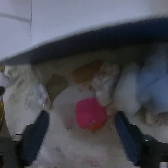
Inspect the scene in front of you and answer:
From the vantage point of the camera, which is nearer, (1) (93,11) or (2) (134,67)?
(2) (134,67)

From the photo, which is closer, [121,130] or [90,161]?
[121,130]

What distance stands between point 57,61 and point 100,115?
127mm

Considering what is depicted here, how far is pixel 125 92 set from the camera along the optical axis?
0.395ft

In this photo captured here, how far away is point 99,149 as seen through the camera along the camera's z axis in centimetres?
17.1

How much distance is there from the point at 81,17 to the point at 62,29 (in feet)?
0.136

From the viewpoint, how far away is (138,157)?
6.3 centimetres

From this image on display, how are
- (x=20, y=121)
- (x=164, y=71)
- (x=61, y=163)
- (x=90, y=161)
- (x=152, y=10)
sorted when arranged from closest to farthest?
1. (x=164, y=71)
2. (x=152, y=10)
3. (x=90, y=161)
4. (x=61, y=163)
5. (x=20, y=121)

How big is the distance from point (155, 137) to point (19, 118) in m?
0.295

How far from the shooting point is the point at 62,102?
214 millimetres

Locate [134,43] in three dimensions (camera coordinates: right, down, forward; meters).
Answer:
(0.062, -0.050, 0.140)

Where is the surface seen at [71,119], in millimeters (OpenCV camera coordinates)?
(-21, 58, 202)

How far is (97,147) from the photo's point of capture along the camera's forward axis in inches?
6.82

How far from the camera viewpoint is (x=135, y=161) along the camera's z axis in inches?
2.54

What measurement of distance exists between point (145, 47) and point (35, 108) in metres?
0.234

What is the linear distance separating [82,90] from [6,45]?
0.575ft

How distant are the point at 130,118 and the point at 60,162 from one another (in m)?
0.159

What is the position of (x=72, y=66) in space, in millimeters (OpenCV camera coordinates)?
(-18, -29, 205)

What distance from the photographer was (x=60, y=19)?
8.34 inches

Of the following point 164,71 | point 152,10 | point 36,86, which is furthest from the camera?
point 36,86

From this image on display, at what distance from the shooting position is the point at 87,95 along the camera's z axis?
0.625ft

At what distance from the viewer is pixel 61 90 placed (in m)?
0.216

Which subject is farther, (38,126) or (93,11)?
(93,11)
